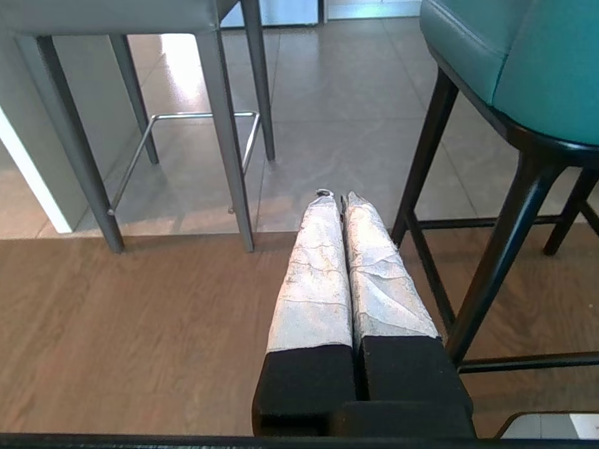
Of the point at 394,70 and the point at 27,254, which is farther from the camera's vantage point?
the point at 394,70

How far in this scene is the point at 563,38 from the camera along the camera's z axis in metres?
0.32

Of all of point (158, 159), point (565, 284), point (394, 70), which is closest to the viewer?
point (565, 284)

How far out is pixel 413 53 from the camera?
6.622 feet

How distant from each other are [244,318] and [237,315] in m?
0.02

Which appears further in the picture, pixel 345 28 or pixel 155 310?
pixel 345 28

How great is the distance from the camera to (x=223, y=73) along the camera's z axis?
0.77 metres

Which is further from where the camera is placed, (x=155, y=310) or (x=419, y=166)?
(x=155, y=310)

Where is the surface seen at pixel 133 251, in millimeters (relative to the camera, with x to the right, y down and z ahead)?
(-441, 70, 1074)

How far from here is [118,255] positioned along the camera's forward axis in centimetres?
106.4

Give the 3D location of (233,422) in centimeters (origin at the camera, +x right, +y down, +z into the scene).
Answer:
(-12.1, 36.8, 74.1)

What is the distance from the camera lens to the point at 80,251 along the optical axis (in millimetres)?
1081

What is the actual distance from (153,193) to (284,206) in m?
0.42

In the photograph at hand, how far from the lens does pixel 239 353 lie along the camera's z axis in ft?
2.77

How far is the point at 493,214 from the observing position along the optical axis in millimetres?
1117

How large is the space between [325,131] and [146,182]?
0.65 meters

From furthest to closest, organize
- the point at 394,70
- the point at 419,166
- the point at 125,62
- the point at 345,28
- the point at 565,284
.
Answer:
the point at 345,28 → the point at 394,70 → the point at 125,62 → the point at 565,284 → the point at 419,166

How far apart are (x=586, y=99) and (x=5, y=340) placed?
1.11 m

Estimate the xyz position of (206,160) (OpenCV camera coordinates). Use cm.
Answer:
(-31.7, -21.9, 138.6)

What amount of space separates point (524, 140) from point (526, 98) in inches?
1.76

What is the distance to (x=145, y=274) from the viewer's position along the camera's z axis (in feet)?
3.33

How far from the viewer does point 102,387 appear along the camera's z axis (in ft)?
2.63

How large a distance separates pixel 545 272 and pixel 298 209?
25.90 inches
